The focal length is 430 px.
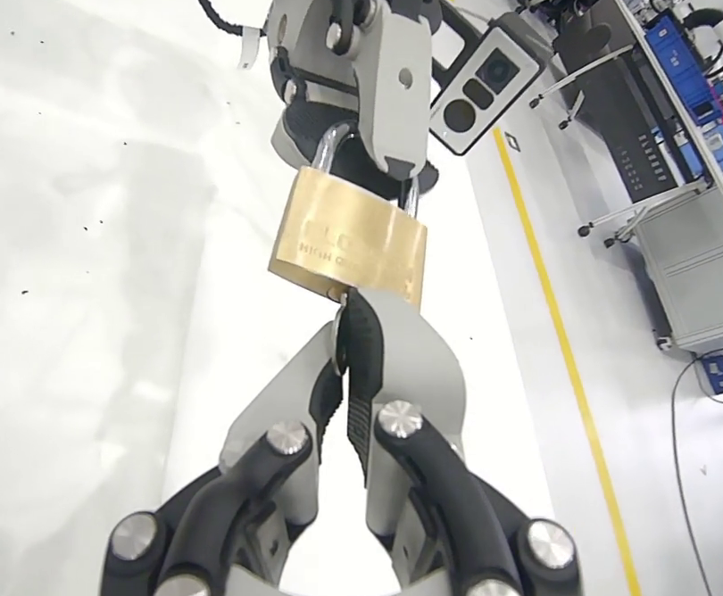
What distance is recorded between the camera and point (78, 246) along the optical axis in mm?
278

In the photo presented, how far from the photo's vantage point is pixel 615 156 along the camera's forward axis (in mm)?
2743

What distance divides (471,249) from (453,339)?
0.14 metres

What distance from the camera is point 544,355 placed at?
1997 mm

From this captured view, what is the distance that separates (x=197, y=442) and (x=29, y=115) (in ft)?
0.91

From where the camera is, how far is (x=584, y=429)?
1955 mm

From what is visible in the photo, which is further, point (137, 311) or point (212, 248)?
point (212, 248)

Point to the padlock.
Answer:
(348,239)

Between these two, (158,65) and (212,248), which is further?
(158,65)

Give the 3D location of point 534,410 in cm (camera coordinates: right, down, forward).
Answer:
(72.2, 46.2, 178.9)

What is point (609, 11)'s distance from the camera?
338.4 cm

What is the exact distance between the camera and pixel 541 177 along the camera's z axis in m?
2.73

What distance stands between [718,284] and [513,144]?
1496 mm

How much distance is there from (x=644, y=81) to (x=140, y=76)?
3.21 m

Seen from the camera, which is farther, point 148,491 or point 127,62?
point 127,62

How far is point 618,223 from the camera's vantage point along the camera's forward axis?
10.390ft

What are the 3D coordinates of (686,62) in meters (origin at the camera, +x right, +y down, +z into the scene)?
(1.830, -1.323, 2.445)

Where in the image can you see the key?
[341, 309]

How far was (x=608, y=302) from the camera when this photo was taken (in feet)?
8.53
